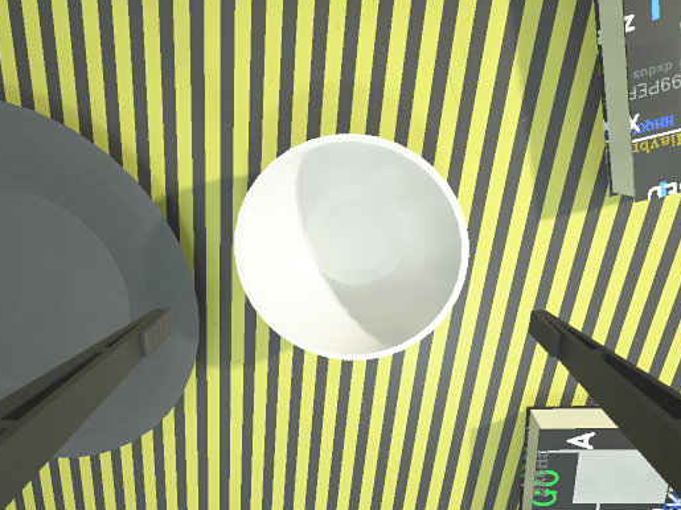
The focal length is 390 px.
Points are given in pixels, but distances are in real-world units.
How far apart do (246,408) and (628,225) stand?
9.99 inches

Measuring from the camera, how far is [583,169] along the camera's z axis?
0.198m

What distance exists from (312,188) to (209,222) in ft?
0.216

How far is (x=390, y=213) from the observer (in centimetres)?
21.1

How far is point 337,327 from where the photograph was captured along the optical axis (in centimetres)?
20.8

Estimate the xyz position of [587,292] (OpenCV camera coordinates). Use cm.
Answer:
(14.2, 2.2, 21.5)

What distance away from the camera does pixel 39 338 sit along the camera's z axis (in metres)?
0.256

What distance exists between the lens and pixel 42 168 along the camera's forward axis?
0.218m

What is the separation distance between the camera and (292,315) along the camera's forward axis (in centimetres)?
20.3

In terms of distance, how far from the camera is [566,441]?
0.219 meters

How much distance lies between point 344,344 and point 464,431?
0.381 feet

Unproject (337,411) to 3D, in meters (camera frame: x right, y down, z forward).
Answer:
(0.000, 0.103, 0.253)

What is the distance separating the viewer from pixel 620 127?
0.180 metres

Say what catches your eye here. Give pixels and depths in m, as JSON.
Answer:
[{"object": "bowl", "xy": [351, 246], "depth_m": 0.218}]
